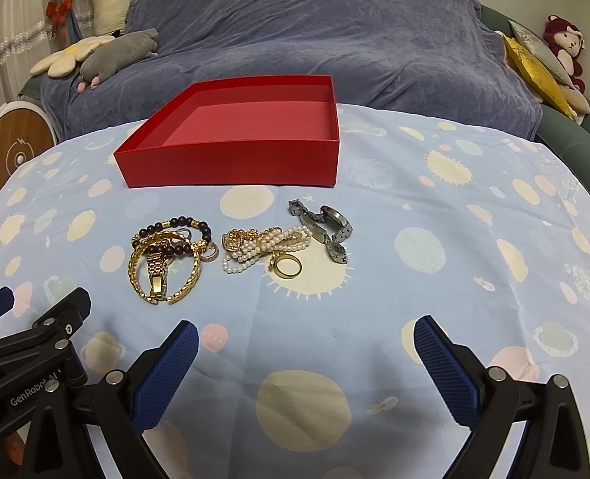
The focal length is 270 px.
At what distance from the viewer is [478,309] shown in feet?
0.524

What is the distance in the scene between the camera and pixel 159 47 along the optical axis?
0.991m

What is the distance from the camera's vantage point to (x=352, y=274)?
18.8cm

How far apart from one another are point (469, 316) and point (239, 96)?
17.65 inches

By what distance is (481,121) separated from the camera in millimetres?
730

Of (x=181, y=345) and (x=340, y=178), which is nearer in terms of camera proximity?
(x=181, y=345)

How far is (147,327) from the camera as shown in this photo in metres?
0.158

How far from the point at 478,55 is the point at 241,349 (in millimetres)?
1477

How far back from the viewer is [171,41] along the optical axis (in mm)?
986

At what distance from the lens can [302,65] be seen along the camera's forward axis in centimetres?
71.6

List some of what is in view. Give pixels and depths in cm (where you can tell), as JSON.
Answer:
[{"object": "bead bracelet", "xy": [175, 226]}, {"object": "pearl string", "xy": [261, 247]}, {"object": "red box", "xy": [235, 166], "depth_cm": 24.0}, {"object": "gold bangle", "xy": [194, 279]}, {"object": "gold ring", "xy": [288, 267]}, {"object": "silver watch", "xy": [325, 230], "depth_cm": 21.1}]

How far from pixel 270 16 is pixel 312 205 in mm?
1165

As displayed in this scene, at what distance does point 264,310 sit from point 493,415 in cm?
14.6

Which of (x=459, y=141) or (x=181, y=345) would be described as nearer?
(x=181, y=345)

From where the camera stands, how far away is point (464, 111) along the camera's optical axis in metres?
0.726

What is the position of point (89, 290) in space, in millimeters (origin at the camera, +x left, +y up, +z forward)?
(178, -43, 175)

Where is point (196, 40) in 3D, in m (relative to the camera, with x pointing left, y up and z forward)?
(0.485, 0.961, 0.947)

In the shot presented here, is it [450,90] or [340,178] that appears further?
[450,90]
